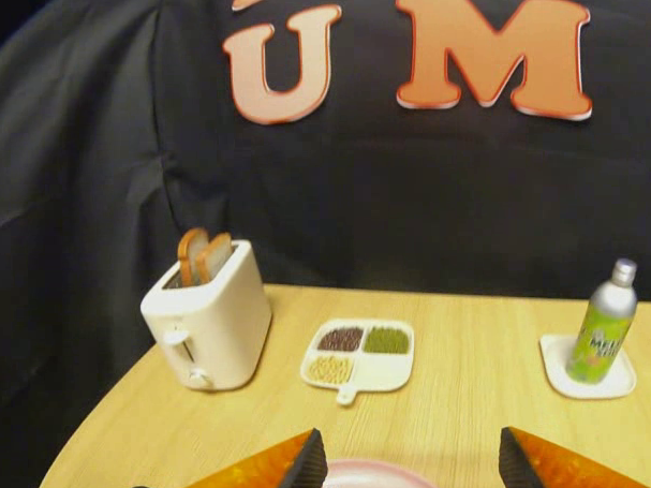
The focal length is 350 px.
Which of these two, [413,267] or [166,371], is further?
[413,267]

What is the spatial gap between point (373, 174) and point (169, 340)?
1.640 ft

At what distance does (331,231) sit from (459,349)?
0.413 metres

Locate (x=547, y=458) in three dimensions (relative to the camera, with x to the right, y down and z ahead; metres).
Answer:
(0.074, 0.087, 0.083)

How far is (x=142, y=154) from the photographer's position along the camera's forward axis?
0.808m

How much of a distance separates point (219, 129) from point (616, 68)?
0.852m

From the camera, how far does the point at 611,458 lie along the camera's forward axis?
0.212 meters

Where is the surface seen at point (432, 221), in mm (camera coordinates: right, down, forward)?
(208, -54, 670)

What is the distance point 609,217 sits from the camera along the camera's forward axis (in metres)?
0.504

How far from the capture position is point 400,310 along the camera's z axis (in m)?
0.623

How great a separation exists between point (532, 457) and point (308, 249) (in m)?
0.756

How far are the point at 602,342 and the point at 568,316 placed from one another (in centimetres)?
22.0

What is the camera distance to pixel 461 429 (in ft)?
1.082

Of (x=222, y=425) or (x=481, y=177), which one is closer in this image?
(x=222, y=425)

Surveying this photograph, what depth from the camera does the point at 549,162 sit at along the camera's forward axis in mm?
524

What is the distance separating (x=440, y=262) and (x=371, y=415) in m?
0.417

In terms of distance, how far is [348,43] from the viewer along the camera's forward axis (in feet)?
1.953

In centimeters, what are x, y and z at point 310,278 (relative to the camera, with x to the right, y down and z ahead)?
(-3.8, 9.5, 86.5)

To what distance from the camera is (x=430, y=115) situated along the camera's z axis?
0.589m

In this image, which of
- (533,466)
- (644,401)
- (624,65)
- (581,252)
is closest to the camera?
(533,466)

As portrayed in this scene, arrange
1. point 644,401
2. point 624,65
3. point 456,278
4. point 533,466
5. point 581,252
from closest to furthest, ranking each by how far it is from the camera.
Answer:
point 533,466
point 644,401
point 624,65
point 581,252
point 456,278

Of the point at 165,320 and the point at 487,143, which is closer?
the point at 165,320

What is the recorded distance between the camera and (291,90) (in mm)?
686
